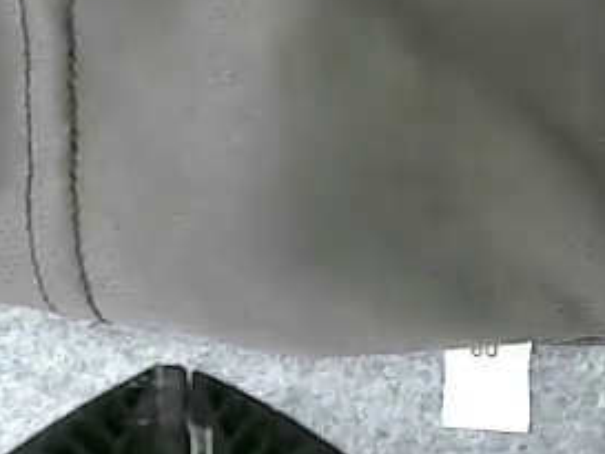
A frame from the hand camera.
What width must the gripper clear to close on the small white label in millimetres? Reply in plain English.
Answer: I'd estimate 16 millimeters.
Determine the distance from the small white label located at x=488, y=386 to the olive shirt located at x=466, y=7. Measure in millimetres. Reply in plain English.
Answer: About 68 millimeters apart.
